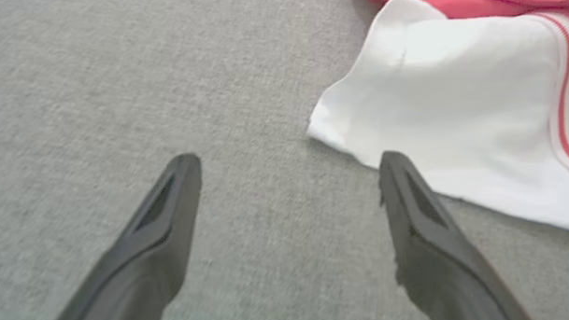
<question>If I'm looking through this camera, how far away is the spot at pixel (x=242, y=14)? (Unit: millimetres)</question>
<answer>Close to 240 mm.</answer>
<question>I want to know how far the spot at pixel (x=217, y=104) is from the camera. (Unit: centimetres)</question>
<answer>Approximately 19.0 cm.</answer>
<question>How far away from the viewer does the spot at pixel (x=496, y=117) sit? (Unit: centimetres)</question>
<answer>18.6 cm.</answer>
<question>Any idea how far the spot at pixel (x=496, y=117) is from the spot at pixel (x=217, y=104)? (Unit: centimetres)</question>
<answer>Just about 11.5 cm.</answer>
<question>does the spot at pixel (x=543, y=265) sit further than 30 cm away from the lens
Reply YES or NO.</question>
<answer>NO</answer>
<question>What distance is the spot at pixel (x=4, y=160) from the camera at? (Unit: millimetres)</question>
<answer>The depth is 158 mm.</answer>
